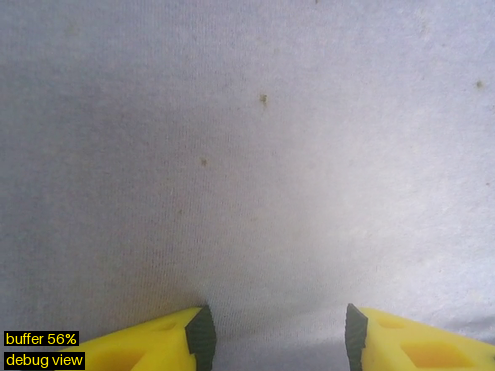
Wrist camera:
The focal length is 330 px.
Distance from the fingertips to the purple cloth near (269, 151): 49 millimetres.
